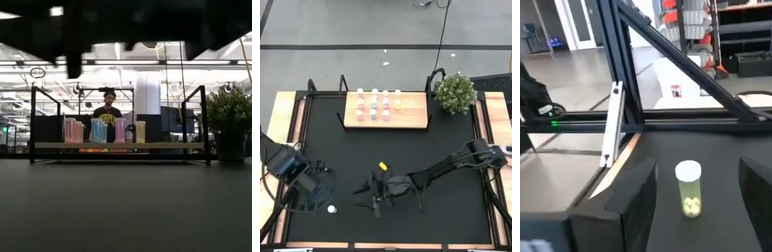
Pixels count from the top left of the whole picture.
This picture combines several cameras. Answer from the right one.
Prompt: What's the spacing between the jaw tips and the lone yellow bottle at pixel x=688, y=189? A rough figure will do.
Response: approx 14 centimetres

